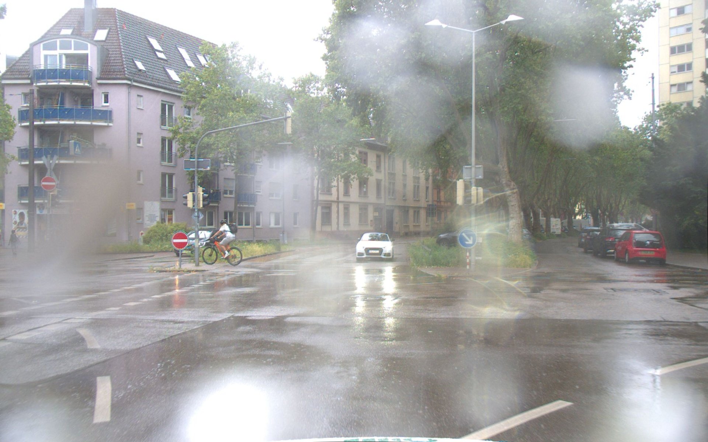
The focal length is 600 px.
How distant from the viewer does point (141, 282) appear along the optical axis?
69.3 ft

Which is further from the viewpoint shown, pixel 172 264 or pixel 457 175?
pixel 172 264

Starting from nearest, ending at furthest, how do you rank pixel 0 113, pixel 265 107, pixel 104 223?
pixel 0 113, pixel 104 223, pixel 265 107

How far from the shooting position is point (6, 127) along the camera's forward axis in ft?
97.5

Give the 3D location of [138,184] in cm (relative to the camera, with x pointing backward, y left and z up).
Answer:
(-4546, 1688, 240)

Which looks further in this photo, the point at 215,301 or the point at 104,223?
the point at 104,223

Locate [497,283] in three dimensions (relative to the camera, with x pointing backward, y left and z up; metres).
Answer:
(-19.22, -4.46, -2.02)

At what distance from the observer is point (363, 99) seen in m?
33.4

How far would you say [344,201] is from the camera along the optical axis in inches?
2769

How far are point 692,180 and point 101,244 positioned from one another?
112ft

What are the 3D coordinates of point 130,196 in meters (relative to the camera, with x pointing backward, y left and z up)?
(-44.84, 17.26, 1.49)

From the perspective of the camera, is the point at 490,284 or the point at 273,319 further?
the point at 490,284

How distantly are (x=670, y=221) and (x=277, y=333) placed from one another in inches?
1413

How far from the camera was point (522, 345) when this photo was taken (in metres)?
18.7

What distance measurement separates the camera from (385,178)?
7899 cm

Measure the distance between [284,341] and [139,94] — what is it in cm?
4270

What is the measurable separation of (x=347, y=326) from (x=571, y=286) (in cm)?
862

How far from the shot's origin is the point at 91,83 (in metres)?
44.4

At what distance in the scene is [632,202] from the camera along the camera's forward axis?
3873 cm

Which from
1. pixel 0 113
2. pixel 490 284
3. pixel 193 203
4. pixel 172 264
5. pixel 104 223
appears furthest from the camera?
pixel 104 223

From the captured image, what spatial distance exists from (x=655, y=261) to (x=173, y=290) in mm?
20444

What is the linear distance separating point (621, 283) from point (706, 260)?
44.5 feet

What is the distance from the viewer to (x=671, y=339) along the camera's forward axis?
776 cm
